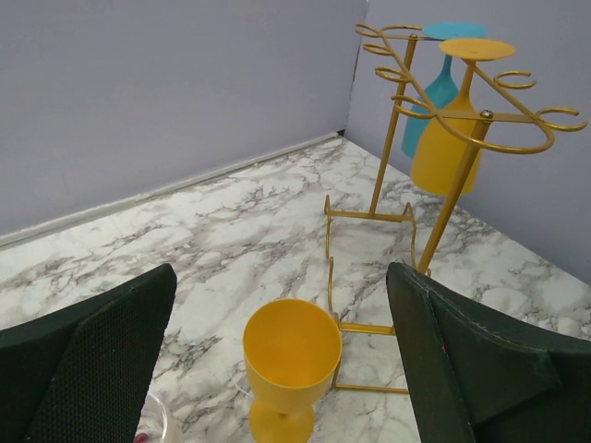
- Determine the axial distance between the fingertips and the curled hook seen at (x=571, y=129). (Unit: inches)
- Approximately 5.5 inches.
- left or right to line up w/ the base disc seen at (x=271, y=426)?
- That's left.
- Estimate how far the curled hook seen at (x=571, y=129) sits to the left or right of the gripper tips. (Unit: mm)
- Roughly 208 millimeters to the right.
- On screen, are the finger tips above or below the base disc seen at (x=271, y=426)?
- In the picture, the finger tips are above the base disc seen at (x=271, y=426).
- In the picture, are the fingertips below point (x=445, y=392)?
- No.
